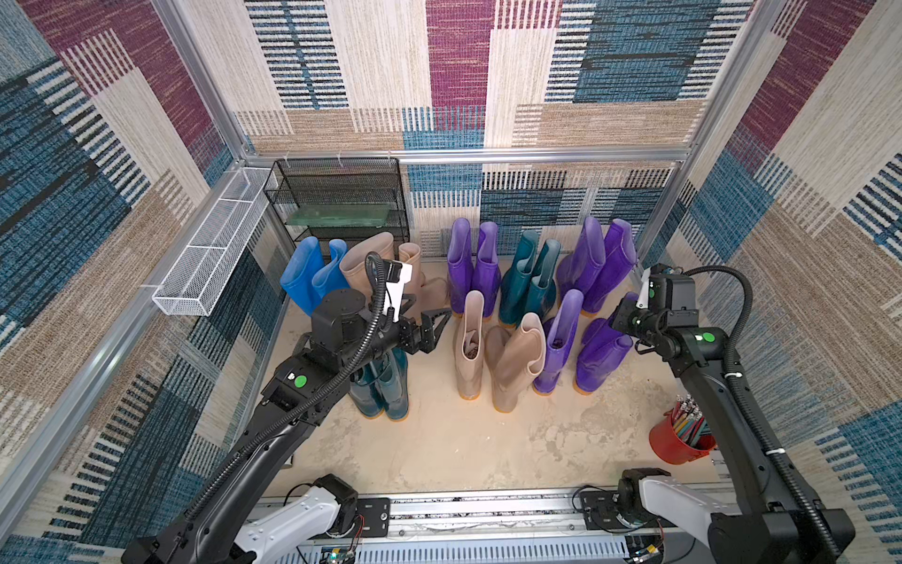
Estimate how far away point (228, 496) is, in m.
0.392
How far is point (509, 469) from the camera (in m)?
0.815
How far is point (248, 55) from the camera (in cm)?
77.6
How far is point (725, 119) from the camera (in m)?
0.868
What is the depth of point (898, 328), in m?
0.534
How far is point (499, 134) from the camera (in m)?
0.934
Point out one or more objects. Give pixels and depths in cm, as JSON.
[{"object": "blue rain boot standing", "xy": [303, 265], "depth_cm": 84.2}, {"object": "teal boot at back", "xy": [514, 282], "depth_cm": 86.5}, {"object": "white wire mesh basket", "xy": [194, 284], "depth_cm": 72.0}]
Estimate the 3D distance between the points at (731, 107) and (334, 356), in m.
1.043
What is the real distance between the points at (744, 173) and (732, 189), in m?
0.045
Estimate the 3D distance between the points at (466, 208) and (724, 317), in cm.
75.1
